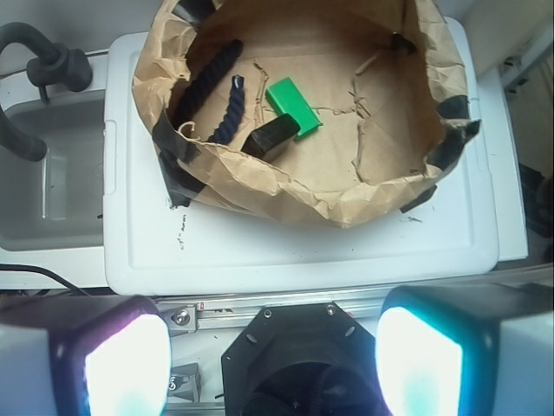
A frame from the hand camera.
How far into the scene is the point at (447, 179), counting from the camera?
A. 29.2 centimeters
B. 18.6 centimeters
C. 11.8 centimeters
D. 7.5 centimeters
A. 29.2 centimeters

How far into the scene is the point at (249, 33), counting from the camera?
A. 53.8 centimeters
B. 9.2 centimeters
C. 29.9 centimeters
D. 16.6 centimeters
C. 29.9 centimeters

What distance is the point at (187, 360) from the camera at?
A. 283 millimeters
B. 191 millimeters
A. 283 millimeters

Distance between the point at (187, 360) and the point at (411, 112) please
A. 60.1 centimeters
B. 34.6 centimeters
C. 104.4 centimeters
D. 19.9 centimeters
B. 34.6 centimeters

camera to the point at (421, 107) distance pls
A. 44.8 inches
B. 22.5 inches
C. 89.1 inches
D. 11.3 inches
D. 11.3 inches

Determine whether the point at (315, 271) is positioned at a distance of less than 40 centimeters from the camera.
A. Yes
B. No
A. Yes

